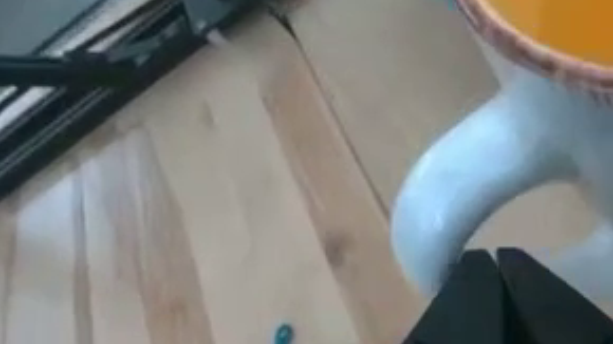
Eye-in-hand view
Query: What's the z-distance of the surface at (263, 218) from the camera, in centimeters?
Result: 47 cm
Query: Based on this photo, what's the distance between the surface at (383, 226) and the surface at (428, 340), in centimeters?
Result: 34 cm
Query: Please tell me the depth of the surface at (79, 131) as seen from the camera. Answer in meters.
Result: 0.65 m
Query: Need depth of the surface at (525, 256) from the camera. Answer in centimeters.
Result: 10 cm
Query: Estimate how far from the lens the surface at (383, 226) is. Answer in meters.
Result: 0.41 m
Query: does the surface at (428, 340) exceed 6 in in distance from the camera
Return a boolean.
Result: false
